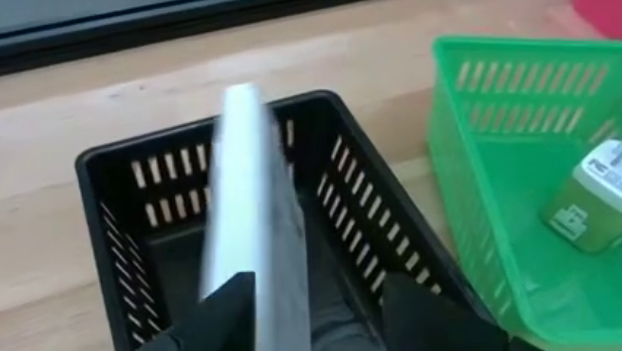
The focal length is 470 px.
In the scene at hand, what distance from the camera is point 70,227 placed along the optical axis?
8.15 inches

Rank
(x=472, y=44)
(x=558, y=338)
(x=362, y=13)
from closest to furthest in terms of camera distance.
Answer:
(x=558, y=338)
(x=472, y=44)
(x=362, y=13)

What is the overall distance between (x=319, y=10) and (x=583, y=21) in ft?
0.631

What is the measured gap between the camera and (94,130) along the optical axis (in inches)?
9.63

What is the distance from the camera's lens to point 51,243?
0.200 m

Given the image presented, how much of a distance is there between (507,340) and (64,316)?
17.3 centimetres

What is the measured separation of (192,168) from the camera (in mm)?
195

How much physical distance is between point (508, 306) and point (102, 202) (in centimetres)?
14.5

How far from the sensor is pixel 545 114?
27.1 centimetres

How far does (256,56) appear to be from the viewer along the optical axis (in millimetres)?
301

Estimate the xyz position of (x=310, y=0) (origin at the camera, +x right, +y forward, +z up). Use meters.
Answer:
(-0.002, 0.337, 0.120)

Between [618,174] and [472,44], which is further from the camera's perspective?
[472,44]

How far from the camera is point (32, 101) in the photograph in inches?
9.92

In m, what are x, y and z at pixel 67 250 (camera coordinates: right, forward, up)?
(-0.109, 0.200, -0.033)

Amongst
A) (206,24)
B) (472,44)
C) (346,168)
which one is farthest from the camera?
(206,24)

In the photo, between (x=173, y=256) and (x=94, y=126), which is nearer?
(x=173, y=256)

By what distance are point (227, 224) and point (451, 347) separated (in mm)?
68

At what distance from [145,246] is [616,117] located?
9.63 inches

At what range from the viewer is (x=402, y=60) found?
1.039 feet

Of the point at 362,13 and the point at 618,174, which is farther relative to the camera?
the point at 362,13

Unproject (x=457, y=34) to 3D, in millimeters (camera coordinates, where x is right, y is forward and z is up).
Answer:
(99, 343, 96)

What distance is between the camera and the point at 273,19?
1.077 ft

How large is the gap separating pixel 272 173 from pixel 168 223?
3.42 inches
